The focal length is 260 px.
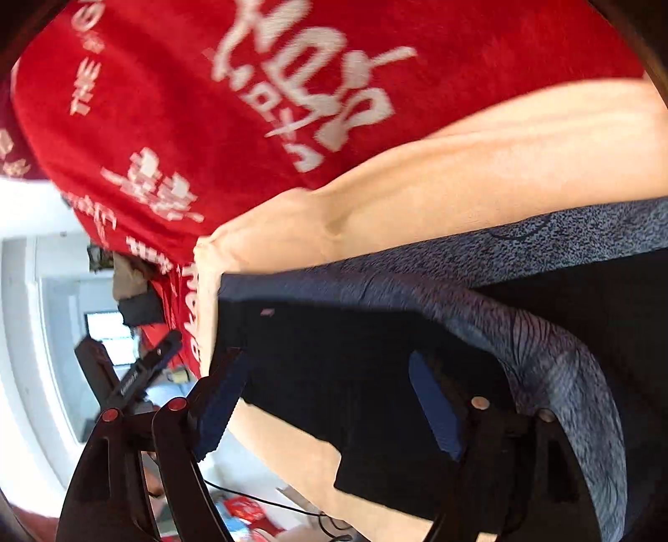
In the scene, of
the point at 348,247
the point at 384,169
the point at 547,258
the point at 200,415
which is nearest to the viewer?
the point at 200,415

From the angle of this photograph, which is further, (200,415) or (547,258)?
(547,258)

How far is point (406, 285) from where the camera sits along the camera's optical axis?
0.168 meters

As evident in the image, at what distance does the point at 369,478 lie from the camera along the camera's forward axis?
0.177 m

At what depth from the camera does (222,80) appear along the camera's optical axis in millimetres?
144

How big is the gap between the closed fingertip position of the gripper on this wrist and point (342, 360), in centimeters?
10.3

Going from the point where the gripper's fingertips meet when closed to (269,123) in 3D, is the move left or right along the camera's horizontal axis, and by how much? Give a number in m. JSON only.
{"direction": "left", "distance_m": 0.051}

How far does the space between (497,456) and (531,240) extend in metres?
0.117

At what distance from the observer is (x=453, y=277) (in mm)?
150

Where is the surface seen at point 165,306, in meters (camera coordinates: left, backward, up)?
(0.840, -1.131, -0.113)

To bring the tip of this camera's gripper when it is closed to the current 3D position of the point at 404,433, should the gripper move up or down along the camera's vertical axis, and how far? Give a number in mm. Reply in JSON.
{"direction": "down", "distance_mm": 79}

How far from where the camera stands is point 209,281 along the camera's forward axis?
0.536 metres

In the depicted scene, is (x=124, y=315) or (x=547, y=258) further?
(x=124, y=315)

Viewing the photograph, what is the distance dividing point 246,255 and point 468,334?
355 millimetres

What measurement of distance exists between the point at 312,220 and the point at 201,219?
258 millimetres

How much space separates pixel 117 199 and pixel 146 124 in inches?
10.42

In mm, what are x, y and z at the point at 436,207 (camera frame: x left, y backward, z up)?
(-79, -171, 56)

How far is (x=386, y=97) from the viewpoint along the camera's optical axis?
0.421ft

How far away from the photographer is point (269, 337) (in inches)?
12.31

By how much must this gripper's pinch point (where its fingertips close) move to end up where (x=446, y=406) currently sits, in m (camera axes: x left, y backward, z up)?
(-0.040, 0.054, -0.006)

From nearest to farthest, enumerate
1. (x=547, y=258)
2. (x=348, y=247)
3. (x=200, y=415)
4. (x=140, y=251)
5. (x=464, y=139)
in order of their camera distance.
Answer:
(x=200, y=415), (x=547, y=258), (x=464, y=139), (x=348, y=247), (x=140, y=251)

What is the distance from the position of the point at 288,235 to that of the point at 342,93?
209 millimetres

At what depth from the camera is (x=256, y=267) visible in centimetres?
38.2

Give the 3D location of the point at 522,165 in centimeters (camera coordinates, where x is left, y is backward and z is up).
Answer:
(-12.3, -11.5, 7.6)

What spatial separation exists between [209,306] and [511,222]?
573 mm

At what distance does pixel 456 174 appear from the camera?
0.153 meters

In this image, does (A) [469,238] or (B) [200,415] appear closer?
(B) [200,415]
